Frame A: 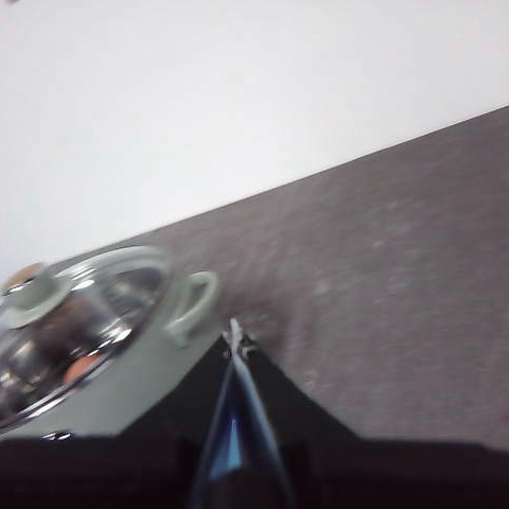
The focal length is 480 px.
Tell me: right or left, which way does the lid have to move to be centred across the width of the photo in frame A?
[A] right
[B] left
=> A
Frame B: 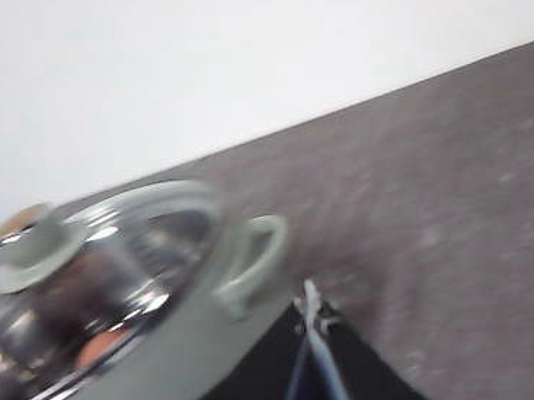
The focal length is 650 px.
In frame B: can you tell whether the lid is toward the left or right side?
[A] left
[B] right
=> A
